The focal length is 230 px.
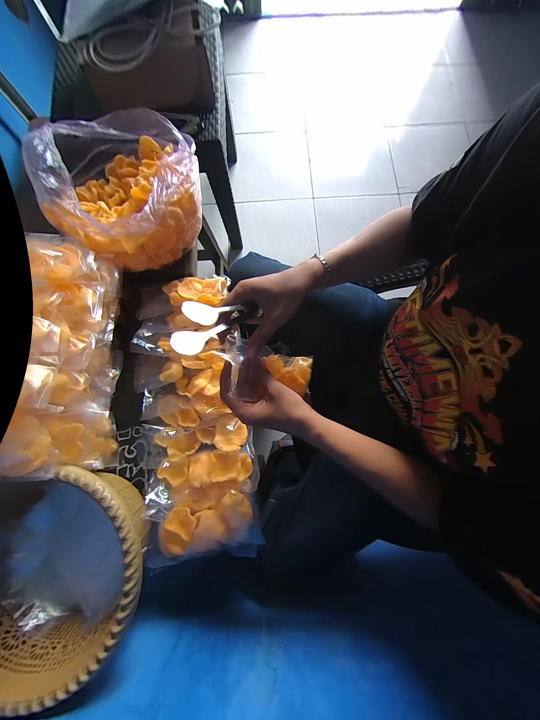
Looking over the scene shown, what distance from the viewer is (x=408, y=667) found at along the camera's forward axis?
0.966 ft

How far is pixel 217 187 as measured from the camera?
715mm

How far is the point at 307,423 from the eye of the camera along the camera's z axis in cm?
28.8

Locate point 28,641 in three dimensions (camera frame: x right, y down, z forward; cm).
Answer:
(-32.8, 38.2, 31.0)

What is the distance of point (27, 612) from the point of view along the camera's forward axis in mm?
331

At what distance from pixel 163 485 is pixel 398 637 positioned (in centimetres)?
41.7

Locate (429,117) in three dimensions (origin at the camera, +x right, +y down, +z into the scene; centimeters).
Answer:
(77.7, -117.9, 110.7)

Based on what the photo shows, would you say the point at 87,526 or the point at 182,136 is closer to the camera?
the point at 87,526

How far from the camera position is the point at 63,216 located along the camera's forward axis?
1.295ft

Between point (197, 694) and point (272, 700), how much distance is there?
9.4 cm

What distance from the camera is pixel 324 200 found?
1.034 metres

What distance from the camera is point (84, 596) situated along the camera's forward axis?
0.350 m

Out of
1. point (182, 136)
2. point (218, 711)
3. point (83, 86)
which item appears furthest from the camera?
point (83, 86)

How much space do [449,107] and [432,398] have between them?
1620mm

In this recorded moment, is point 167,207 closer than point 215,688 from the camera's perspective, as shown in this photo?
No

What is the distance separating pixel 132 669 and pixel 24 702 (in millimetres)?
109

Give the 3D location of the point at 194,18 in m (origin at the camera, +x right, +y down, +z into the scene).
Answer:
(-0.158, -0.719, 0.480)

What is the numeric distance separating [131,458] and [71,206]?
0.452 m

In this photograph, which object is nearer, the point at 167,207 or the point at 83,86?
the point at 167,207

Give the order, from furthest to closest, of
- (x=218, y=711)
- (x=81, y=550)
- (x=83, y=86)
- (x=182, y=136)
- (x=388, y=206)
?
(x=388, y=206), (x=83, y=86), (x=182, y=136), (x=81, y=550), (x=218, y=711)

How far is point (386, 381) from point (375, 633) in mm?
373

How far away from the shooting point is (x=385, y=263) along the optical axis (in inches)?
12.91

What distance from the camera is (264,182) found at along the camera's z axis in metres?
1.206
